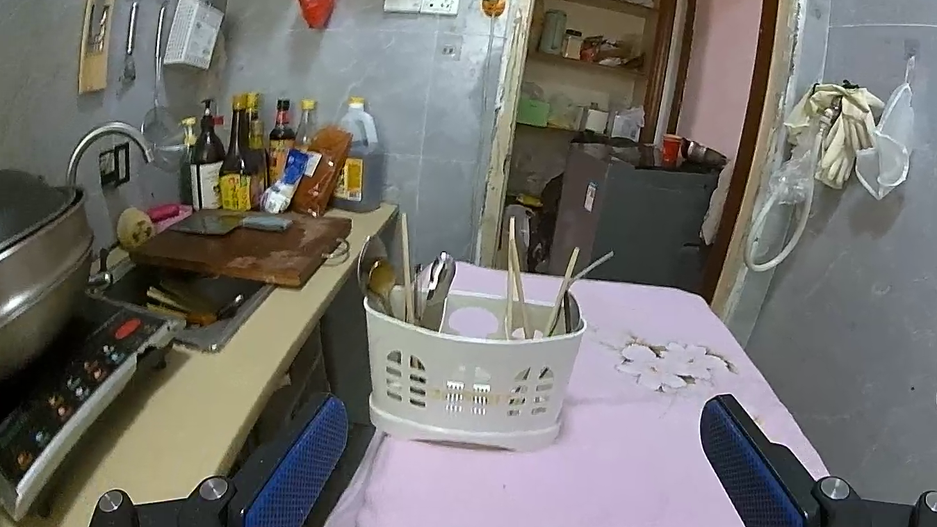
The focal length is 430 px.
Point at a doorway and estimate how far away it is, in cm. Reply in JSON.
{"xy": [668, 65], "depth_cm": 196.5}
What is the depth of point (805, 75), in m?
0.894
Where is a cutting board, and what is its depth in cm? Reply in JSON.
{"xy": [286, 259], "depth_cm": 57.7}
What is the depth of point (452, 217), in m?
1.027
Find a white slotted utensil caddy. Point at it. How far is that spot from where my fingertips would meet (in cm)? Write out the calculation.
Where the fingertips would meet: pixel (523, 387), depth ~ 13.1 cm
White slotted utensil caddy: pixel (494, 391), depth ~ 35.0 cm
Ahead = object depth - fingertip depth = 35.0 - 13.1 = 21.9 cm
Right of the fingertips ~ -2.5 cm
Down from the fingertips ~ 6.3 cm
Straight-line distance = sqrt(ahead**2 + right**2 + down**2) = sqrt(21.9**2 + (-2.5)**2 + 6.3**2) = 22.9 cm
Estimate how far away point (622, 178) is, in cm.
136.7
